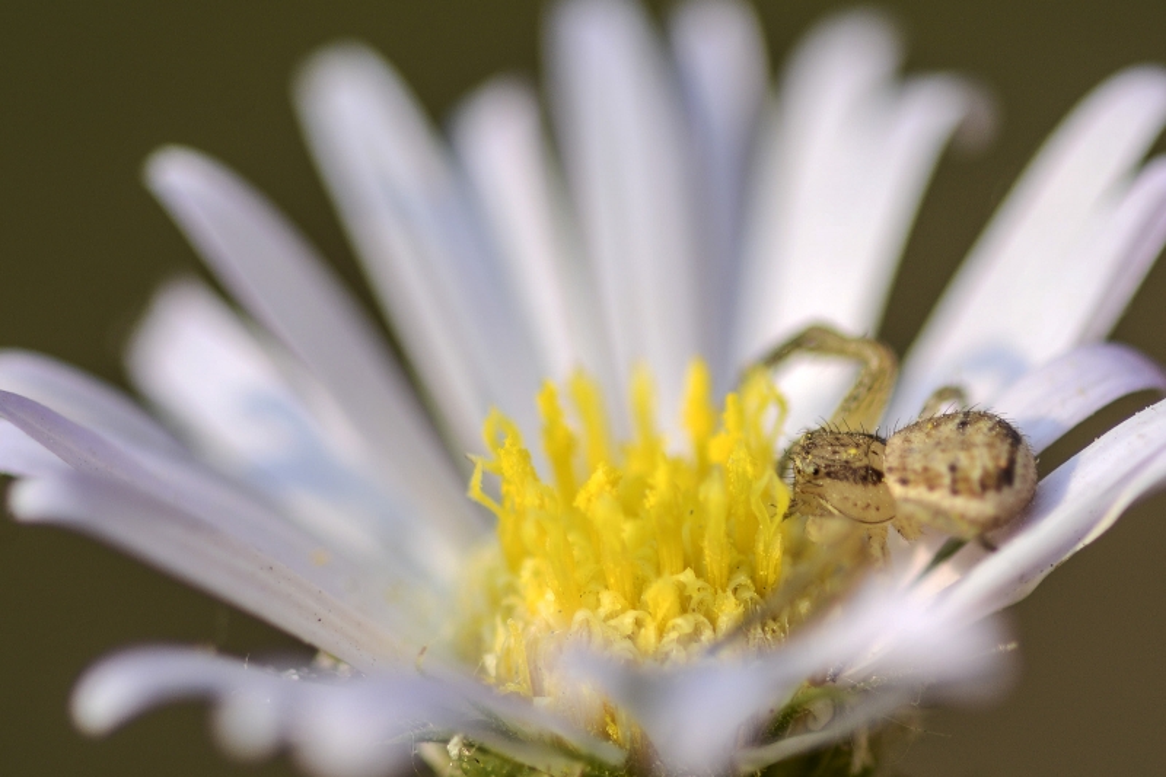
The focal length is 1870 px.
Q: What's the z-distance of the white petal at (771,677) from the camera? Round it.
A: roughly 4 cm
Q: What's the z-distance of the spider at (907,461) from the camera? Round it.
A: roughly 5 cm
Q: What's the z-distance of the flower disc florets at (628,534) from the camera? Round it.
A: roughly 5 cm
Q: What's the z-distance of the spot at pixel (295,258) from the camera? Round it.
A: roughly 6 cm
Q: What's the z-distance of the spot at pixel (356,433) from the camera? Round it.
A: roughly 6 cm
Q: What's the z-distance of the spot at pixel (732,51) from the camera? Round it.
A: roughly 7 cm
